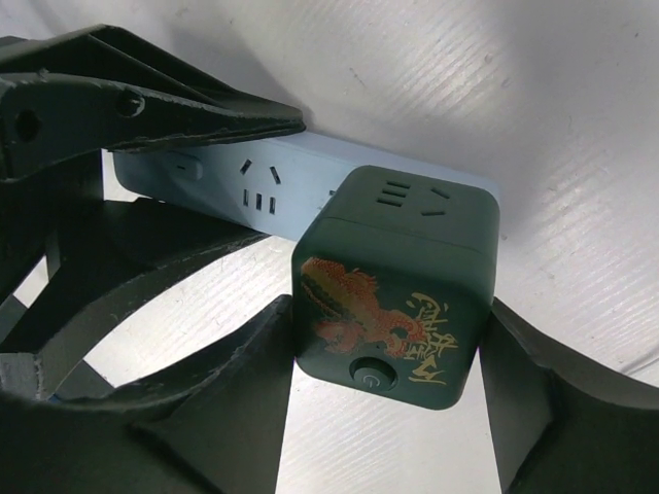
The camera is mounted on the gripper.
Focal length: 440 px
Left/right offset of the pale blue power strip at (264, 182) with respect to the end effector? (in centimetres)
Left: 5 cm
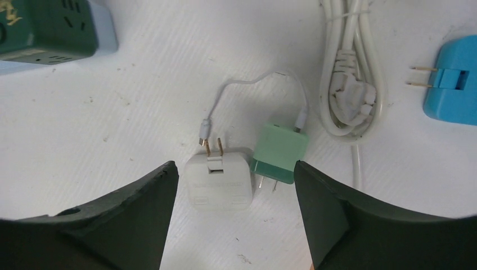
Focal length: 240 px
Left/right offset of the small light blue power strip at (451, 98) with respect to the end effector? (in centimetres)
Right: 17 cm
